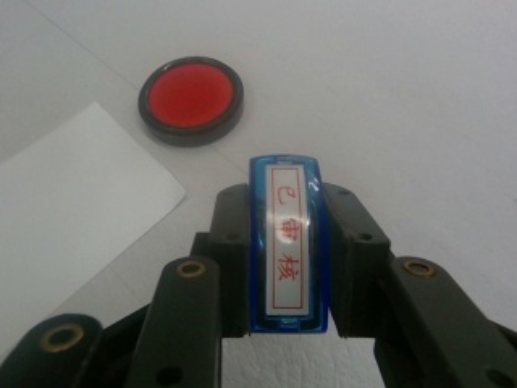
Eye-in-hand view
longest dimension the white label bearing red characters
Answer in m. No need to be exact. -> 0.04 m
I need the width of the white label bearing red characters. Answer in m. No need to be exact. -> 0.01 m
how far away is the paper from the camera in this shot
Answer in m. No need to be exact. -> 0.20 m
